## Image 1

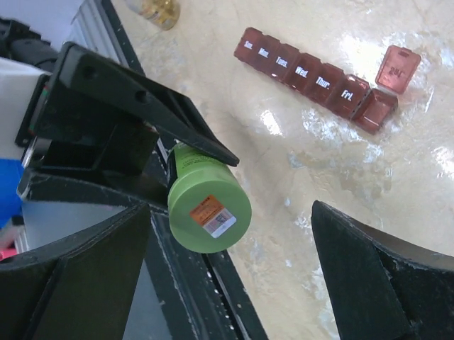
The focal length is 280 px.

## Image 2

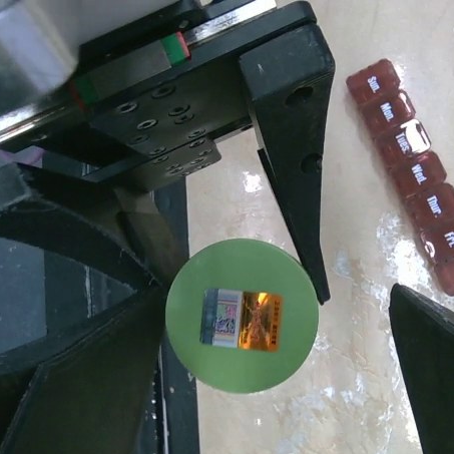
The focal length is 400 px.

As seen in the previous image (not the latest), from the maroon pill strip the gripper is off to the left.
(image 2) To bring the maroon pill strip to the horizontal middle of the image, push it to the left.
